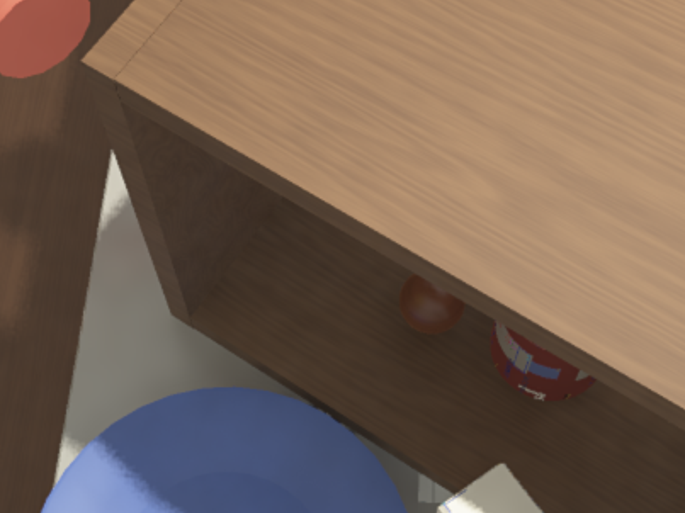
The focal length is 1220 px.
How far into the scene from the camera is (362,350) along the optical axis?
0.752 metres

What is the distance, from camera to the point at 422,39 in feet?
1.731

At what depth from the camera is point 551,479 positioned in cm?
71.6

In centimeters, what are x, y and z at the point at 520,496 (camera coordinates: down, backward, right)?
(10.9, -56.2, 8.1)

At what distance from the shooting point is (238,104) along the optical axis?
1.690ft

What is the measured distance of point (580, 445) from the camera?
0.725m

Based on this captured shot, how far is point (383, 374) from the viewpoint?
2.444ft

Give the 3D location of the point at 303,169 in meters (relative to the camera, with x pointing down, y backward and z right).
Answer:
(-0.036, -0.501, -0.016)

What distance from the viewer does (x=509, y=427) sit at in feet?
2.395

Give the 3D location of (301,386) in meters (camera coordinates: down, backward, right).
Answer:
(0.079, -0.742, -0.025)

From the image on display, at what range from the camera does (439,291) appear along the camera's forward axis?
725 millimetres

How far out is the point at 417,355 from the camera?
75.0 cm
